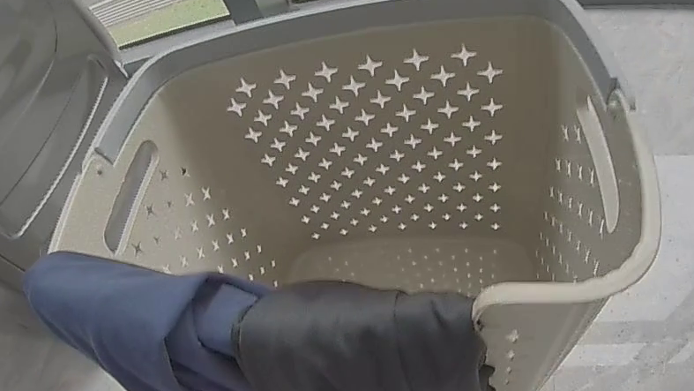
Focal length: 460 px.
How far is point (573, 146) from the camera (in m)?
0.321
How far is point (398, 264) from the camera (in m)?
0.616
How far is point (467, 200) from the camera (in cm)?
53.4
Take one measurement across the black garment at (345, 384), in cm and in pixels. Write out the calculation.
Physical span ≈ 13.7 cm
Edges: (251, 386), (487, 383)
Span in the image = √((487 - 251)² + (386 - 383)²) = 236 px
